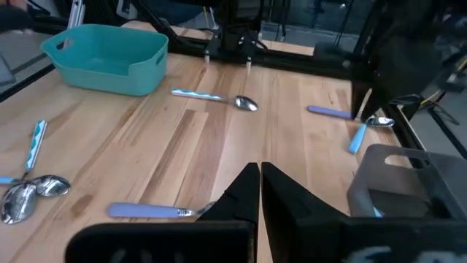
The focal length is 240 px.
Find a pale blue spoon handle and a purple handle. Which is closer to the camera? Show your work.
Pale blue spoon handle: pixel (357, 139), depth ≈ 42.4 cm
Purple handle: pixel (120, 209), depth ≈ 29.0 cm
Compare the depths: 29.0 < 42.4
Answer: purple handle
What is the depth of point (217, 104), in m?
0.477
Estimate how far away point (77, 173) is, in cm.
32.6
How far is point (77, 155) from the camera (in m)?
0.348
